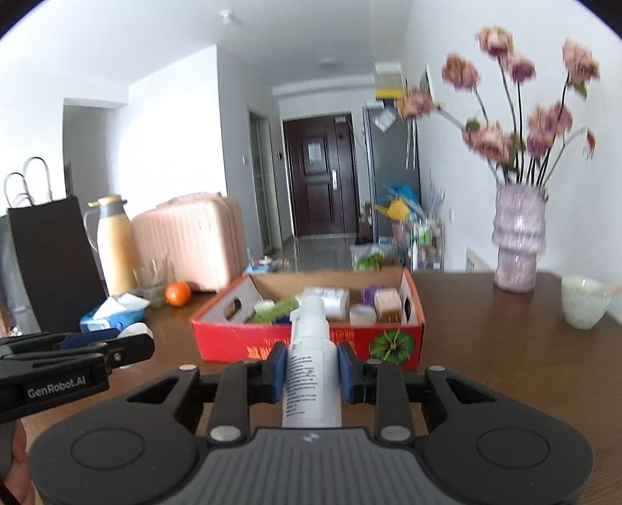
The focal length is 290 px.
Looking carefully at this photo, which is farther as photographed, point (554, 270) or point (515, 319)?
point (554, 270)

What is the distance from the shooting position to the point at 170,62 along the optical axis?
230.2 centimetres

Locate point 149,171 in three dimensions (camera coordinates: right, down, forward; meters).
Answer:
(-1.929, -1.287, 2.847)

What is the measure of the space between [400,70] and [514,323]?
3.751 m

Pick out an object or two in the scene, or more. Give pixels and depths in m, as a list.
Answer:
- bottle (312, 365): 0.119 m

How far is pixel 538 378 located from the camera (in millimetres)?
284

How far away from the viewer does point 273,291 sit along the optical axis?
608mm

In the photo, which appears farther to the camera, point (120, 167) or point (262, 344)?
point (120, 167)

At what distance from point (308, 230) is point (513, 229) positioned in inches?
182.82

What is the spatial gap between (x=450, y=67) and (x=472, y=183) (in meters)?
1.121

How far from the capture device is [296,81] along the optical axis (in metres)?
3.806

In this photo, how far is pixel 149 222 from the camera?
2.159 ft

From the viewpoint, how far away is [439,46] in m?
1.279

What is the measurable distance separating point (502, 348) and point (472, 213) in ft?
4.109

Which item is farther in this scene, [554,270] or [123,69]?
[123,69]

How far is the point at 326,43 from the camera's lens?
8.243ft

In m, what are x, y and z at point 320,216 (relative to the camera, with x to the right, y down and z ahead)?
(0.128, -1.118, 4.924)

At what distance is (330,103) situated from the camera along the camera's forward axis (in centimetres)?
418.4
